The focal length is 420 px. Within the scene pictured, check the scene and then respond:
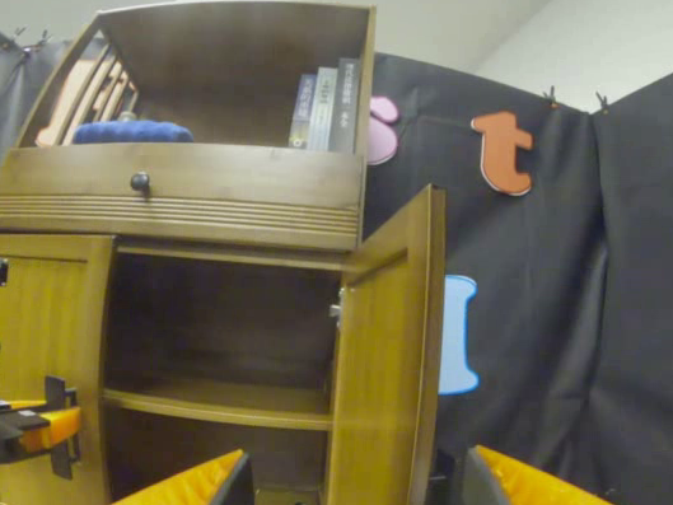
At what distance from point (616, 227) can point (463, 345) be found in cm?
61.0

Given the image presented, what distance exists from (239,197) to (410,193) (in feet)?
1.928

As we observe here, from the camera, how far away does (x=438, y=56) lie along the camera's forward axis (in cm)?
232.2

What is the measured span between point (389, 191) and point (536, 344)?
573 millimetres

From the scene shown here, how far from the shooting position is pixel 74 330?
0.438m

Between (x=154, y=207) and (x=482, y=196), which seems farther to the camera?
(x=482, y=196)

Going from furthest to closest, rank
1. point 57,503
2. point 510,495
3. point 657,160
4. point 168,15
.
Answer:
point 657,160
point 168,15
point 57,503
point 510,495

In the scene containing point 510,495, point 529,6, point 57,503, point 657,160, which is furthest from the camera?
point 529,6

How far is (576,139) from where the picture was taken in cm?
112.3

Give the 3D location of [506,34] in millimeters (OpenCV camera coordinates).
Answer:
(1005, -1545, 2020)

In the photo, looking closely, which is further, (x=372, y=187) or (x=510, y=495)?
(x=372, y=187)

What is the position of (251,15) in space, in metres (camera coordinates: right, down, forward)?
(-0.181, -0.560, 0.703)

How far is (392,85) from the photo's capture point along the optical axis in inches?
41.77

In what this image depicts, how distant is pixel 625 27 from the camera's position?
3.543ft

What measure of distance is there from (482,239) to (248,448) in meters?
0.798

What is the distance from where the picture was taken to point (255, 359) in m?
0.822

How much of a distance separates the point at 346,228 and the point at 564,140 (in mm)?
1009

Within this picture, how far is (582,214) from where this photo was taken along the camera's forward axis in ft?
3.359

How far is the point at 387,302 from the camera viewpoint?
30.5cm

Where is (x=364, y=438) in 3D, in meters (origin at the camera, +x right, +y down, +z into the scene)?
(0.022, 0.177, 0.310)

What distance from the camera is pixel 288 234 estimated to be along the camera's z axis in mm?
490

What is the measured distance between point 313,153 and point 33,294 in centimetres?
44.0
